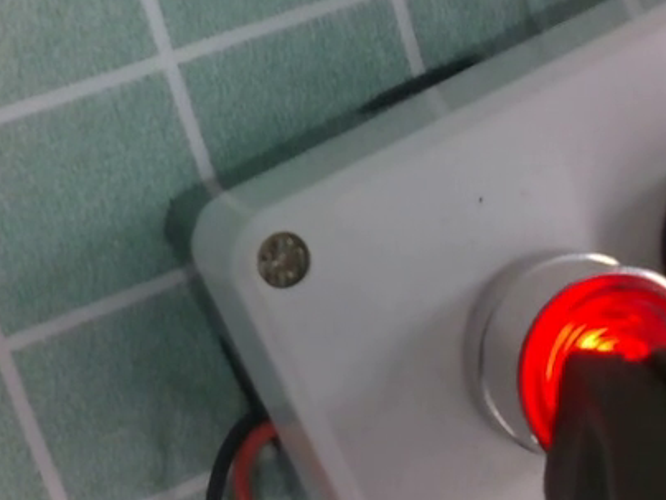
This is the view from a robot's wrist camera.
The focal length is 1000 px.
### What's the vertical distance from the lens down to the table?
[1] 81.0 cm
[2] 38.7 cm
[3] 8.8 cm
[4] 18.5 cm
4

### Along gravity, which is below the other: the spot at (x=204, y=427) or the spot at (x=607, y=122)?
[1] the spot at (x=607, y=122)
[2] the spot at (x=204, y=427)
2

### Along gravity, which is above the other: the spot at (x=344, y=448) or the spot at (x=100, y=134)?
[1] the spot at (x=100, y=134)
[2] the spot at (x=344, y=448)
2

